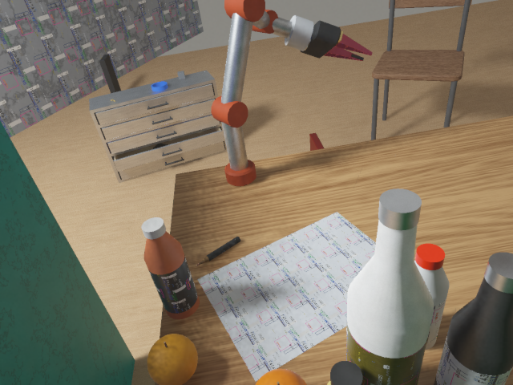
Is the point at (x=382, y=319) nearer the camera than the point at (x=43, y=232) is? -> yes
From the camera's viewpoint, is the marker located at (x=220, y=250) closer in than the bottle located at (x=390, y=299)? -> no
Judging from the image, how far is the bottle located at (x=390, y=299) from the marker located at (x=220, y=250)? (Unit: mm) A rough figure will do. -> 412 mm
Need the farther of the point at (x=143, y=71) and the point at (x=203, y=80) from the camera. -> the point at (x=143, y=71)
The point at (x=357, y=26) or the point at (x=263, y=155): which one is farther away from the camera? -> the point at (x=357, y=26)
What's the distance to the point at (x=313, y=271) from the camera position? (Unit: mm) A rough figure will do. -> 639 mm
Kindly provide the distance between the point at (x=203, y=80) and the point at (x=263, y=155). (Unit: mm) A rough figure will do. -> 574 mm
